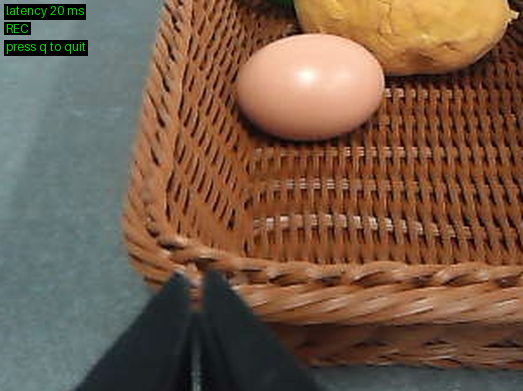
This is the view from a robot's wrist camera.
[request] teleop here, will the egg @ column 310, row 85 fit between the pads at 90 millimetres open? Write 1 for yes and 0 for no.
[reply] 1
